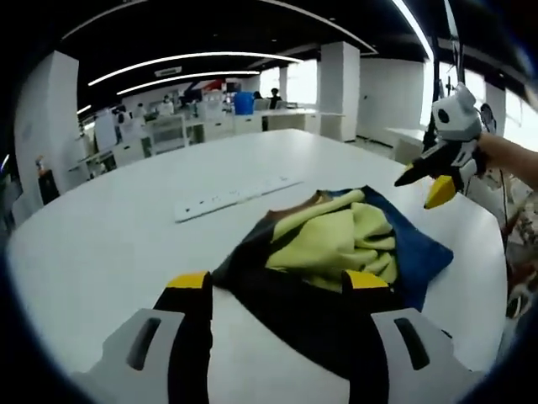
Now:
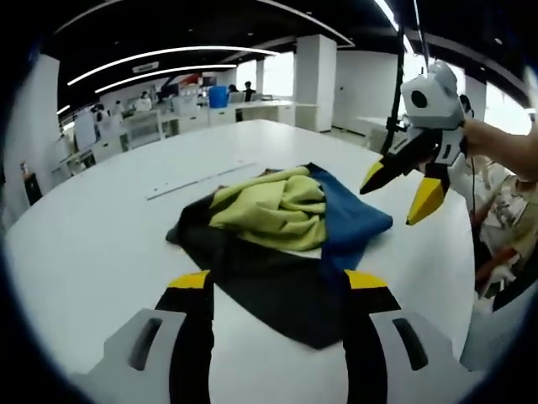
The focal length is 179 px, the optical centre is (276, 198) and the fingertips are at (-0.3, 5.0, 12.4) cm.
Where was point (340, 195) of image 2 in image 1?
[400, 225]
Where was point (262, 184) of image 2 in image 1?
[326, 215]
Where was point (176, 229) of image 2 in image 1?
[226, 270]
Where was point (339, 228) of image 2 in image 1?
[408, 266]
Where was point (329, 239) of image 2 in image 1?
[401, 279]
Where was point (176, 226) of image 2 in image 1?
[225, 266]
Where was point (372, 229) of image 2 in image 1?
[436, 265]
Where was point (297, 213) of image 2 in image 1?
[371, 253]
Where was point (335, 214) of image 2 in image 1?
[404, 250]
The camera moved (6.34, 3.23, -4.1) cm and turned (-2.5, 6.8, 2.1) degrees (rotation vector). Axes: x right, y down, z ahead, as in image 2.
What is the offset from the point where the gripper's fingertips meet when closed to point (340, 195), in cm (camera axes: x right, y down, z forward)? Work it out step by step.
In image 1: (400, 225)
Lens distortion: too large to triangulate
Estimated depth ≈ 32.3 cm
Right of the camera ≈ 11.9 cm
Down from the camera ≈ -0.5 cm
Offset = (right, down, depth) - fingertips = (11.9, -0.5, 32.3) - (-0.3, 5.0, 12.4) = (12.2, -5.5, 19.9) cm
Between the fingers? no
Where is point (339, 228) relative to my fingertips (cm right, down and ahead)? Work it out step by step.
In image 1: (408, 266)
Lens distortion: too large to triangulate
Estimated depth ≈ 22.1 cm
Right of the camera ≈ 8.1 cm
Down from the camera ≈ 3.9 cm
Offset = (right, down, depth) - fingertips = (8.1, 3.9, 22.1) - (-0.3, 5.0, 12.4) = (8.4, -1.1, 9.7) cm
Between the fingers? no
